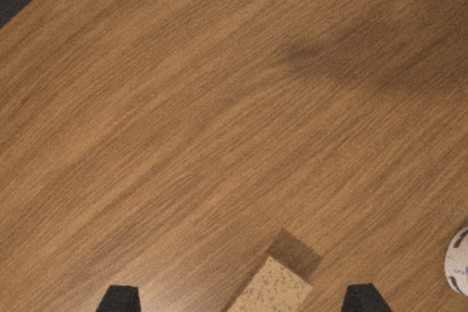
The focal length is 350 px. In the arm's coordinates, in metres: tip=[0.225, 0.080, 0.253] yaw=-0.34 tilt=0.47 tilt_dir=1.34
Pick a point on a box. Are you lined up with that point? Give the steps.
Box: pixel (258, 311)
Going straight down, the gripper lands at: (237, 242)
Offset right in the image ≈ 0.017 m
Offset up in the image ≈ -0.055 m
Image right, in the arm's axes = (cos(yaw), sin(yaw)) = (cos(-0.34), sin(-0.34)) = (0.943, -0.333)
Image up, in the arm's axes = (-sin(yaw), cos(yaw)) = (0.333, 0.943)
Move = offset right · image right + offset up · image up = 0.017 · (0.943, -0.333) + (-0.055) · (0.333, 0.943) = (-0.002, -0.058) m
Target = tip + move = (0.225, 0.080) + (-0.002, -0.058) = (0.223, 0.022) m
Distance to move = √((-0.002)² + (-0.058)²) = 0.058 m
Lined up (within 0.02 m)? 0.058 ≥ 0.02, so no
